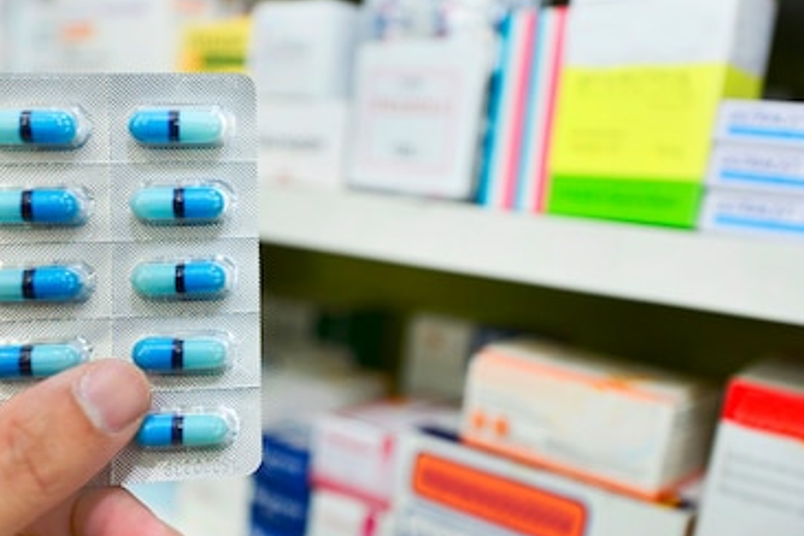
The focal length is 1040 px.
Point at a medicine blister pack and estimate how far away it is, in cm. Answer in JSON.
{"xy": [113, 251], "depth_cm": 24.9}
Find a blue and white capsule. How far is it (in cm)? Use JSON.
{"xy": [36, 207], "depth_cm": 24.0}
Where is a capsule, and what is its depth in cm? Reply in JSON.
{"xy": [31, 128], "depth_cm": 23.7}
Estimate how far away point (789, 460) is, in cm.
29.5
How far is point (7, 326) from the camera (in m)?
0.246
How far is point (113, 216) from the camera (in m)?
0.248
